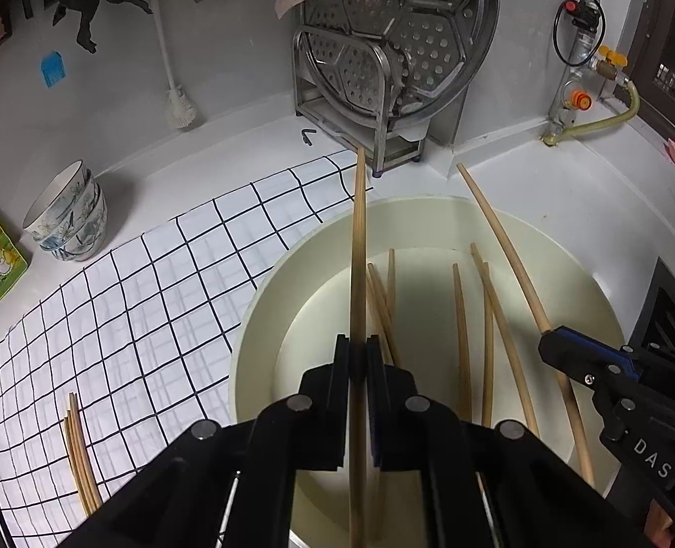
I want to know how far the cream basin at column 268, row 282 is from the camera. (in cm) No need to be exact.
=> 19 cm
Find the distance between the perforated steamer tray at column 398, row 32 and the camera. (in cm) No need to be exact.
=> 24 cm
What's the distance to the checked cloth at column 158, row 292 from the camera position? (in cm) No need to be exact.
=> 28 cm
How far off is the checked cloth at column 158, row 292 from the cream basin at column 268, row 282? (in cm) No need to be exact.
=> 17 cm
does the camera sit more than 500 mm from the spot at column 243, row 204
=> no
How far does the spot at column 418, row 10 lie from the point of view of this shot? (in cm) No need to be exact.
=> 20 cm
